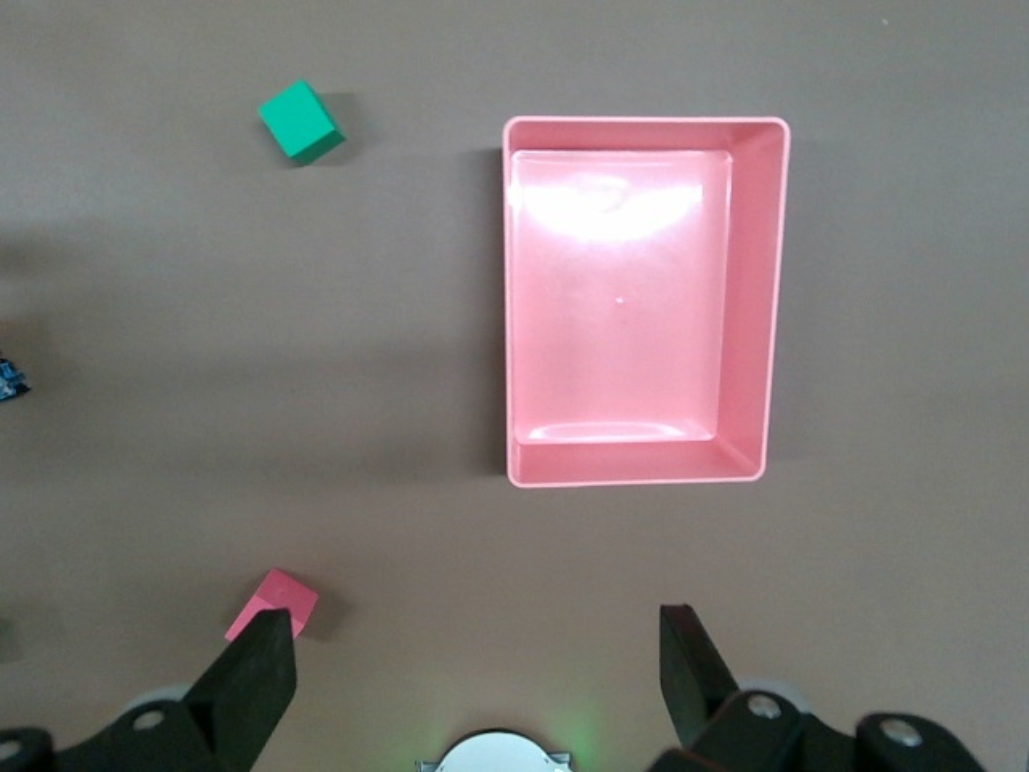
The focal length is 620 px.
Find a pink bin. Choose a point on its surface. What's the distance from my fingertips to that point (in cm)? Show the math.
Where the fingertips would meet: at (477, 615), depth: about 16.4 cm
Pink bin: at (772, 290), depth: about 55.4 cm
Ahead = object depth - fingertip depth = 55.4 - 16.4 = 39.0 cm
Right of the fingertips: about 23.8 cm
Down from the fingertips: about -14.8 cm
Straight-line distance = sqrt(ahead^2 + right^2 + down^2) = sqrt(39.0^2 + 23.8^2 + (-14.8)^2) = 48.0 cm
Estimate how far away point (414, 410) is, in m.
0.656
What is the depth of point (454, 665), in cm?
72.5
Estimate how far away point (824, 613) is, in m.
0.731
